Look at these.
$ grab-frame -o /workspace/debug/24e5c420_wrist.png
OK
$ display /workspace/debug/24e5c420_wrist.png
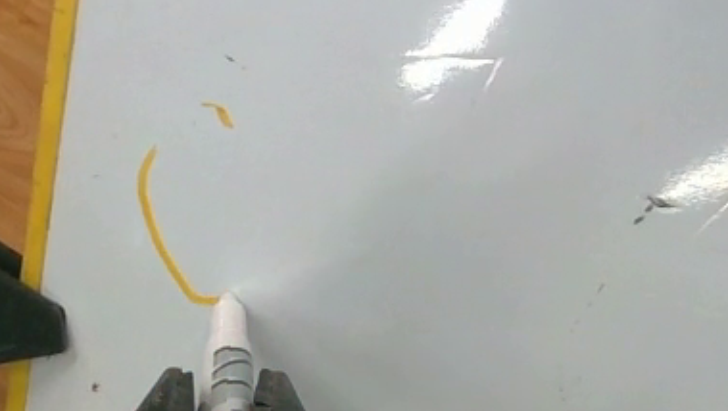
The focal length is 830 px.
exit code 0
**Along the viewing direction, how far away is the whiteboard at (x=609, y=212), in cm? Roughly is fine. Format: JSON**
{"result_cm": 17}

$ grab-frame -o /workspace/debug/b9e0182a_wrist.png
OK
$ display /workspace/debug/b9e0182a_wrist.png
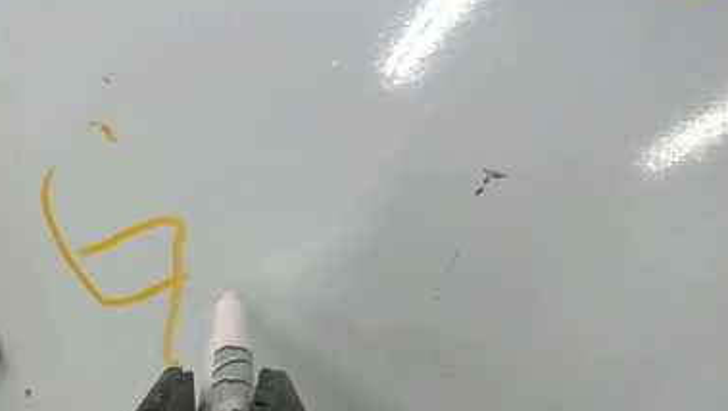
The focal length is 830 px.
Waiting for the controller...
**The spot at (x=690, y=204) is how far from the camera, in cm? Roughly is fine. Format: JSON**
{"result_cm": 18}

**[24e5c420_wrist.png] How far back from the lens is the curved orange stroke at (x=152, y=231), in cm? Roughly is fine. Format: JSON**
{"result_cm": 19}

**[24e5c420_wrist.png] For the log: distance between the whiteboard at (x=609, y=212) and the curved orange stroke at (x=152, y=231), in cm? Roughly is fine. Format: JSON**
{"result_cm": 10}

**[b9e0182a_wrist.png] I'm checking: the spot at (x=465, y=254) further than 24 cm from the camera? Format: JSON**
{"result": false}

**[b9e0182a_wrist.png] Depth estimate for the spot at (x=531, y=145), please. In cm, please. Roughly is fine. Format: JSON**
{"result_cm": 18}

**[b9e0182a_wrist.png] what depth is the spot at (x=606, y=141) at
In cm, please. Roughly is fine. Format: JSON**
{"result_cm": 18}

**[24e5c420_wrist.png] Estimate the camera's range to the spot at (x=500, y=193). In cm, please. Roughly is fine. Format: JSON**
{"result_cm": 18}

